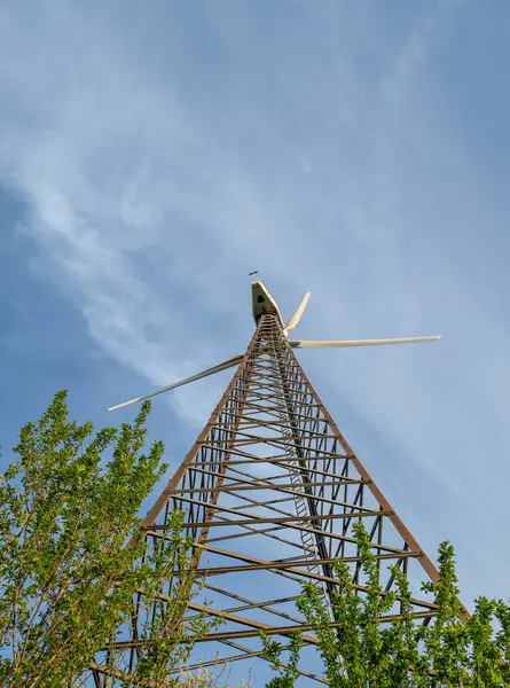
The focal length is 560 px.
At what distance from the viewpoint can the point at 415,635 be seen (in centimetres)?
450

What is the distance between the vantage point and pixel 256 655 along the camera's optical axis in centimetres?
642

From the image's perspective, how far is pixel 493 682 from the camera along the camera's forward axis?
4035 mm

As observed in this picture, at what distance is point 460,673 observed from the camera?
4199 mm

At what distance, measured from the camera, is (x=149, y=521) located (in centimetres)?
725

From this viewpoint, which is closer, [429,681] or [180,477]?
[429,681]

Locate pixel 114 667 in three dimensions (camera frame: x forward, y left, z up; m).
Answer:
(4.91, 1.25, -2.86)

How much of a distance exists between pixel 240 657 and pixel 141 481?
2.39m

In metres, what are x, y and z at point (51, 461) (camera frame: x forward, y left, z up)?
(6.84, 2.51, -1.45)

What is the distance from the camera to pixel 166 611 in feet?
16.5

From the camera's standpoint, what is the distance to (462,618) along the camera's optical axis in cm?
550

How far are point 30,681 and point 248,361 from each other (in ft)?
35.5

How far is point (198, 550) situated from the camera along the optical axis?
7246 millimetres

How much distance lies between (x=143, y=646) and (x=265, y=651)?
109cm

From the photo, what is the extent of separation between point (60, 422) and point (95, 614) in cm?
289

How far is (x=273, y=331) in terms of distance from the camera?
62.0ft

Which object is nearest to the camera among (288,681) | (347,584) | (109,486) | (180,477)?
(288,681)

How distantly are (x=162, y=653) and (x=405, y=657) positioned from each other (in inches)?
76.0

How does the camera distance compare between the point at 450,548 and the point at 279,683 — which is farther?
the point at 450,548

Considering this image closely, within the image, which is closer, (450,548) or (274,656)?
(274,656)

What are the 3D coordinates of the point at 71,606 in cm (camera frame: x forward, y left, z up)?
(505, 167, -238)

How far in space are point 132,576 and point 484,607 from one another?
10.4 feet

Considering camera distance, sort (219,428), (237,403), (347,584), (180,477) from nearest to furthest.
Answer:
(347,584) < (180,477) < (219,428) < (237,403)
